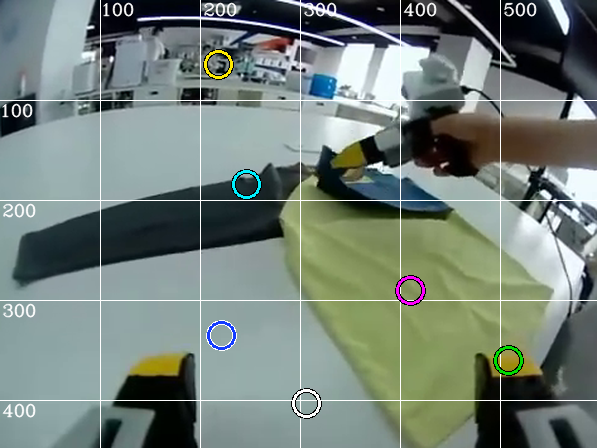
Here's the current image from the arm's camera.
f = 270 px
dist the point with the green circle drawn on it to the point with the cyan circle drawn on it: 0.362 metres
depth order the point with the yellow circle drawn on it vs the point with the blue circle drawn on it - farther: the point with the yellow circle drawn on it
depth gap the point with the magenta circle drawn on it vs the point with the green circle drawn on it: 0.172 metres
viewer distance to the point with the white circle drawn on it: 0.138 metres
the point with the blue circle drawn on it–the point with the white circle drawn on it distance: 0.075 metres
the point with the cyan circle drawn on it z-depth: 0.378 metres
